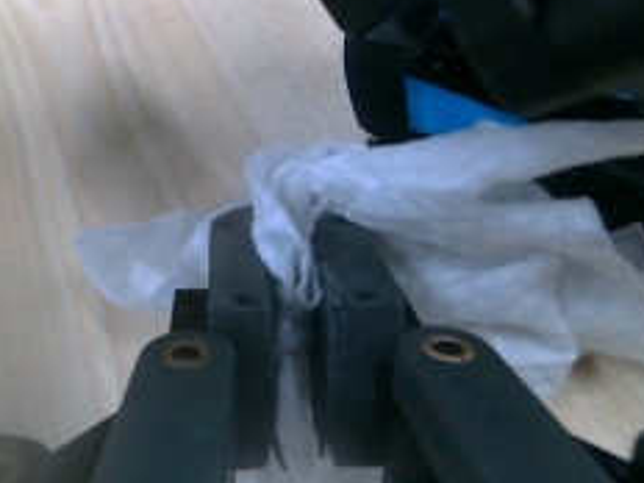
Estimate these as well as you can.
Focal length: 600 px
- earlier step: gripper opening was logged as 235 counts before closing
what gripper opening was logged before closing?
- 235 counts
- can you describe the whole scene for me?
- a dark gripper is pinching a crumpled piece of thin white material above a light wood-grain surface. the material spreads out to both sides of the jaws. at the top right there's a black object with a bright blue part.
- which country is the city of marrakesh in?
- marrakesh is in morocco.
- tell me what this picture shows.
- a close-up of a dark robotic gripper holding a crumpled white cloth or wipe over a pale wooden surface.
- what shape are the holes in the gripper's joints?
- round
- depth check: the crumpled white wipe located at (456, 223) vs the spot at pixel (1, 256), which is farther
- The spot at pixel (1, 256).
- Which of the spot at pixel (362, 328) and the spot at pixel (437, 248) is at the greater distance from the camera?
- The spot at pixel (437, 248).
